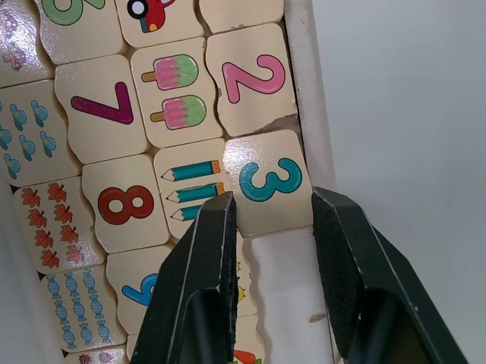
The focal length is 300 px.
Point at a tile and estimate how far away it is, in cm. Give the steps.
Pixel: (247, 57)
Endpoints: (240, 29), (262, 128)
Apparent size = √((262 - 240)² + (128 - 29)²) = 101 px
Real size ≈ 3.5 cm
Distance from the camera = focal length · real size / apparent size = 300 · 3.5 / 101 = 10.4 cm
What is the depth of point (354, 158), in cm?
11.4
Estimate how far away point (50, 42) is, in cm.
10.2
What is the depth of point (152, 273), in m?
0.118
